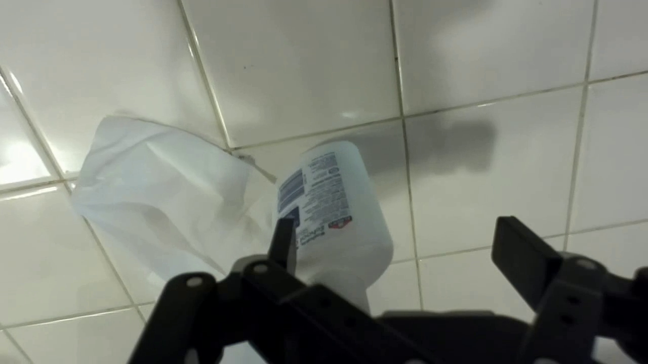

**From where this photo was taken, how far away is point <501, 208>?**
26.9 cm

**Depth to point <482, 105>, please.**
23.4 cm

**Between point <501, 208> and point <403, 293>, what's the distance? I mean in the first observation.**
10.2 cm

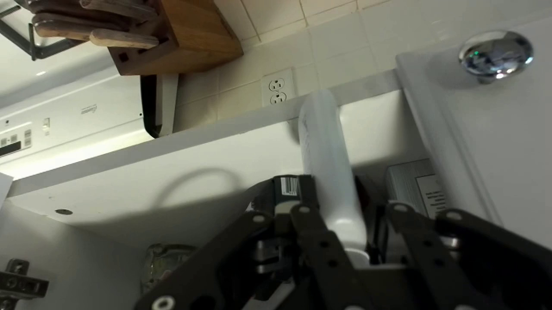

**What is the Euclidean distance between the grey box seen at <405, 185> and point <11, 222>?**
36.6 cm

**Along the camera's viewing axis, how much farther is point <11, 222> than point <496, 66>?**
13.9 cm

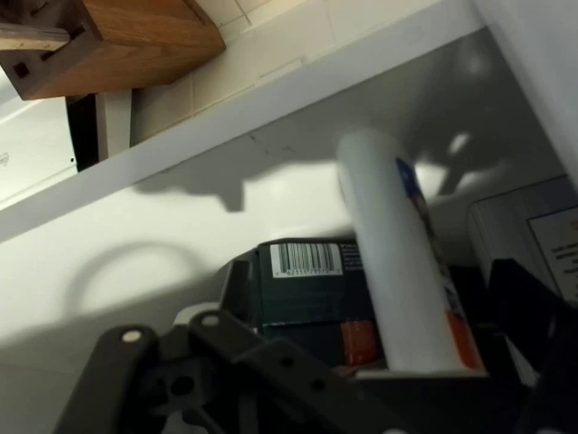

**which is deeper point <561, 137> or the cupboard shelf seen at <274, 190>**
the cupboard shelf seen at <274, 190>

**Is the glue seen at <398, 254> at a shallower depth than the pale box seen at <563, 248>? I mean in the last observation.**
yes

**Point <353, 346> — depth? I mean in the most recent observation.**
19.8 cm

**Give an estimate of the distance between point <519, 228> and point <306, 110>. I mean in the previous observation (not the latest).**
13.1 cm

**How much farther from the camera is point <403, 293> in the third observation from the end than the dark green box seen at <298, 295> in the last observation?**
9.6 cm

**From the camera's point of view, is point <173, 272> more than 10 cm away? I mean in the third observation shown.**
yes

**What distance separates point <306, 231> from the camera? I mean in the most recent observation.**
22.0 cm

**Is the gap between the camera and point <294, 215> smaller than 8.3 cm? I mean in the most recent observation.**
no

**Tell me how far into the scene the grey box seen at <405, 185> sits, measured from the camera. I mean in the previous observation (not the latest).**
28.5 cm

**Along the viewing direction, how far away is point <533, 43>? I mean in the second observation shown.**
16.9 cm

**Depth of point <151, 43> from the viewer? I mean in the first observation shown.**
21.3 cm

